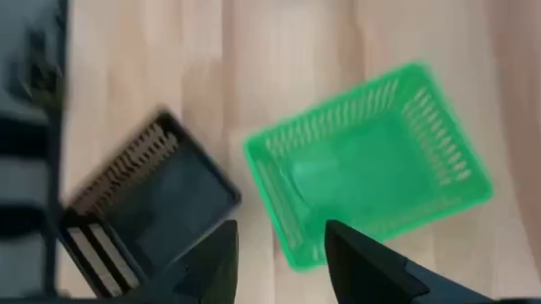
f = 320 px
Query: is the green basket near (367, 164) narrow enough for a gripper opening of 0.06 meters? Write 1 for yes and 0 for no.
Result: 0
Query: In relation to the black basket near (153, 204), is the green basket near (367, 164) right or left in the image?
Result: Right.
